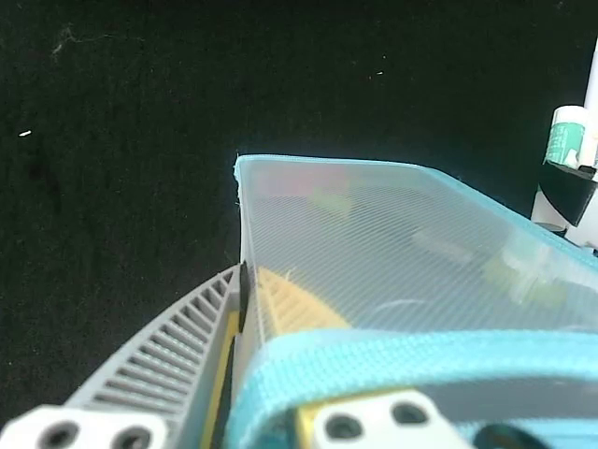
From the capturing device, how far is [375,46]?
1.075 ft

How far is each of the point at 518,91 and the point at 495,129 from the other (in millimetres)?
32

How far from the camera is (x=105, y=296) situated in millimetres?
344

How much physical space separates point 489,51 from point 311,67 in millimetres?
132

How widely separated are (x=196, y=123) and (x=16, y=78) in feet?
0.500

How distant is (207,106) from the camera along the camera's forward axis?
34.7cm

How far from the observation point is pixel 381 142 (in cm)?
32.8

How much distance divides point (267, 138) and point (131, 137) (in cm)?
11.1

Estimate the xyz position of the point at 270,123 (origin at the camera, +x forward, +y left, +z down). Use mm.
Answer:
(341, 15, -77)

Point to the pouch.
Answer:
(392, 253)

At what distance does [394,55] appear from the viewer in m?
0.327

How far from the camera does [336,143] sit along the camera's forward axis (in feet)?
1.093

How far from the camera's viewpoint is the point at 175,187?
1.138 feet

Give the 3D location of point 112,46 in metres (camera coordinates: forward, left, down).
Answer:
(0.349, 0.144, -0.141)

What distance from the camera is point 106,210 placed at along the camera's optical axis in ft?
1.135
